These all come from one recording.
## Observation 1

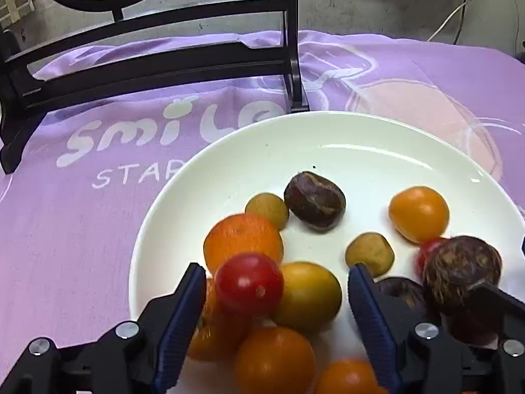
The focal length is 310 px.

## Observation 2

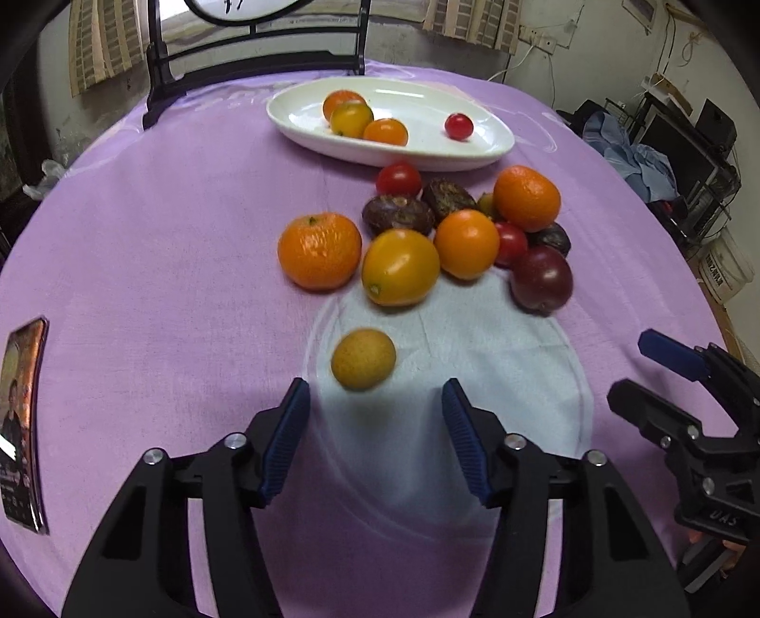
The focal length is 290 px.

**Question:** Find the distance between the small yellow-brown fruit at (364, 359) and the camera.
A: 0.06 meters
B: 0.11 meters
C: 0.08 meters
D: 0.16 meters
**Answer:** B

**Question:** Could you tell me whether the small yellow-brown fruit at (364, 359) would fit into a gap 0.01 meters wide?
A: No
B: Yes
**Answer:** A

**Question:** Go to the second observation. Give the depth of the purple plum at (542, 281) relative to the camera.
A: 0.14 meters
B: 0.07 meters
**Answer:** A

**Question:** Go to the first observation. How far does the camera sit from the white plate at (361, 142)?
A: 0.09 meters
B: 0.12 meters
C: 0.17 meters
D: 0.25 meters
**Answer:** D

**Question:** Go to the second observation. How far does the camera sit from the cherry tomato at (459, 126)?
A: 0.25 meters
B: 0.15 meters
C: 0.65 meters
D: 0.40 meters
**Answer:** A

